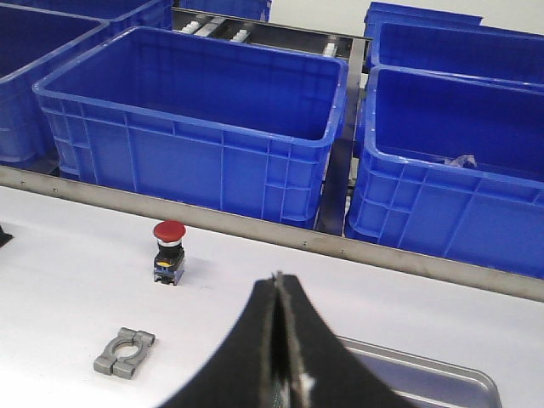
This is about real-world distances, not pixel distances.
The distance from the spot at pixel x=239, y=172 to the spot at pixel x=268, y=223 is 90 millimeters.
The camera is separated from the spot at pixel x=268, y=223 by 618 millimeters.
By my estimate, the spot at pixel x=300, y=395 is 65 millimeters from the camera.
Of the spot at pixel x=210, y=383 and the spot at pixel x=167, y=253, the camera is closer to the spot at pixel x=210, y=383.
In this image, the depth of the spot at pixel x=212, y=95 is roughly 854 millimeters.
By my estimate, the spot at pixel x=239, y=172 is 587 millimeters from the camera.
The camera is separated from the spot at pixel x=452, y=25 by 1497 millimeters.
As the crow flies, the spot at pixel x=210, y=383 to the spot at pixel x=452, y=25 is 1695 millimeters.
